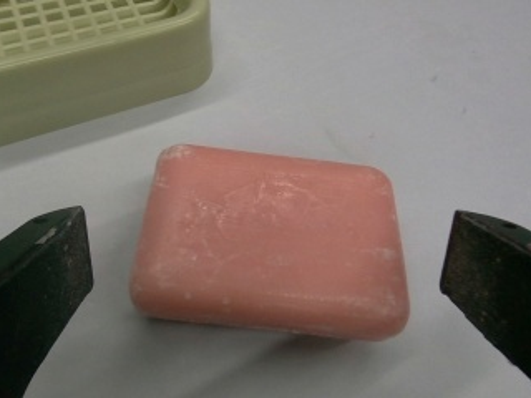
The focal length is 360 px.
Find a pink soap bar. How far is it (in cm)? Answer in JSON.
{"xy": [269, 252], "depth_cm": 9.6}
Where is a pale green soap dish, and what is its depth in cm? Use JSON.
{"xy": [2, 70], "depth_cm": 12.0}
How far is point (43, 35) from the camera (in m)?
0.16
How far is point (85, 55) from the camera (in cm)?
12.9
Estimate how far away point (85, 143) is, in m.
0.15
